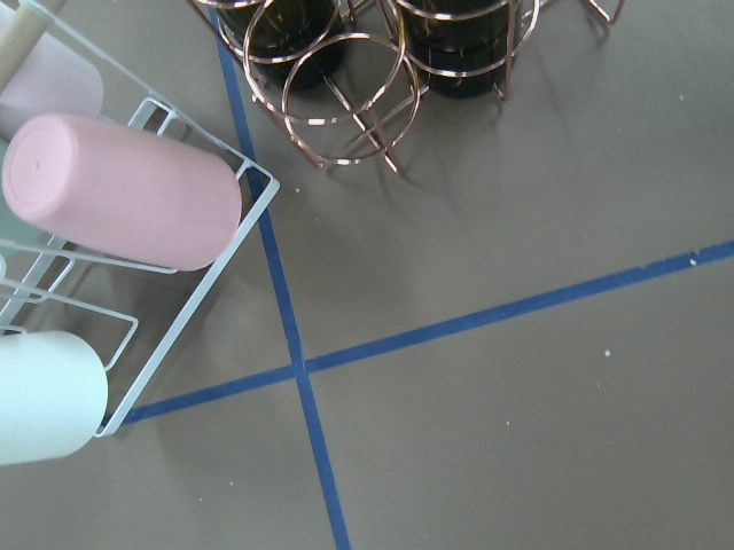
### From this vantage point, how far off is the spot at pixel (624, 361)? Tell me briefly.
The depth of the spot at pixel (624, 361) is 0.331m.

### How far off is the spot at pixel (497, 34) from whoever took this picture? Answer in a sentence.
The camera sees the spot at pixel (497, 34) at a depth of 0.308m.

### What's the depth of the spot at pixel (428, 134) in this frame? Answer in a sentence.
Looking through the camera, the spot at pixel (428, 134) is about 0.377m away.

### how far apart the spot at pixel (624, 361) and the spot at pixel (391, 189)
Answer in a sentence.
Measured point to point, the spot at pixel (624, 361) and the spot at pixel (391, 189) are 0.188m apart.

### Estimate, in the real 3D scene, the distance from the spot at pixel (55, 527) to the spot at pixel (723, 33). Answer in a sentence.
Measured point to point, the spot at pixel (55, 527) and the spot at pixel (723, 33) are 0.579m apart.

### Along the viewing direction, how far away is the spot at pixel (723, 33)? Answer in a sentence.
By my estimate, the spot at pixel (723, 33) is 0.346m from the camera.

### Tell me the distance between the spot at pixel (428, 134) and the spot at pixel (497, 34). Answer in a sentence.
The straight-line distance between the spot at pixel (428, 134) and the spot at pixel (497, 34) is 0.086m.

